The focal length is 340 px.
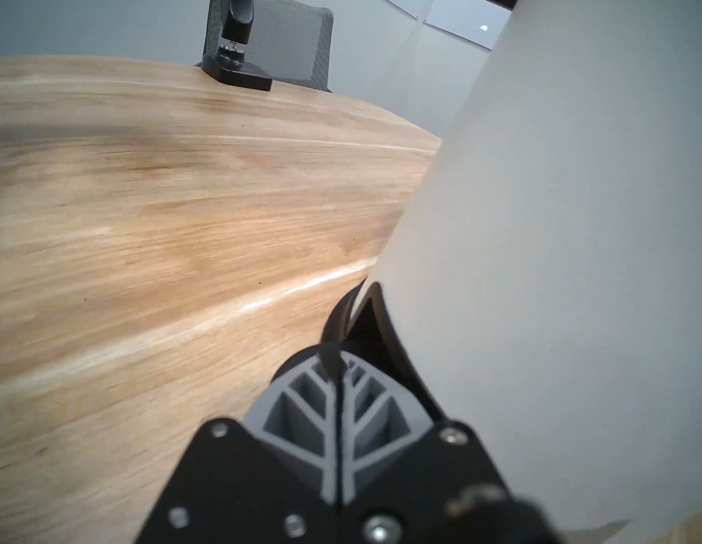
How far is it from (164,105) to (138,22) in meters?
1.460

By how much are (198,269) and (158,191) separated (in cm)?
7.6

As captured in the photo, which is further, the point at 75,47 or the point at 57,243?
the point at 75,47

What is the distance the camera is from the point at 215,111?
356 mm

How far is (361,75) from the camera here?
2393 millimetres

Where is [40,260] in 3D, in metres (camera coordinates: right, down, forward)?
(-0.136, -0.005, 0.123)

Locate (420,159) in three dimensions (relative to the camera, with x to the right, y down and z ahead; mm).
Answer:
(116, -187, 547)

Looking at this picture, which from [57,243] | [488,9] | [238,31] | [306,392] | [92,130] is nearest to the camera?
[306,392]

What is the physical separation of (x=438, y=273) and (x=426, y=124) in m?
2.898

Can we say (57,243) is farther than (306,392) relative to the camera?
Yes

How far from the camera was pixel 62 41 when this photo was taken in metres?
1.029

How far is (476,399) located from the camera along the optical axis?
78 mm

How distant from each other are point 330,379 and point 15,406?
0.331ft

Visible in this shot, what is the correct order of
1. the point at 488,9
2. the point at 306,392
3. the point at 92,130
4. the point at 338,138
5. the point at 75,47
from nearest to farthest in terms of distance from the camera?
1. the point at 306,392
2. the point at 92,130
3. the point at 338,138
4. the point at 75,47
5. the point at 488,9

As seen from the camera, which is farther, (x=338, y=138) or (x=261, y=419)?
(x=338, y=138)

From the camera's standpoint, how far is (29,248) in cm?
12.4

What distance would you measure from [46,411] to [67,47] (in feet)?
5.731

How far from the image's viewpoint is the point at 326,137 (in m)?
0.435

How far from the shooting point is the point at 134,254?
150 millimetres

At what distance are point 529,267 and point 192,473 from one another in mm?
82

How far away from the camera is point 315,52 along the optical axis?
1.055 m

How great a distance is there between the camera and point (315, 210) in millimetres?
257

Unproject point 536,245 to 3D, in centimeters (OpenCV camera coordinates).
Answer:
(4.0, -0.6, 7.0)
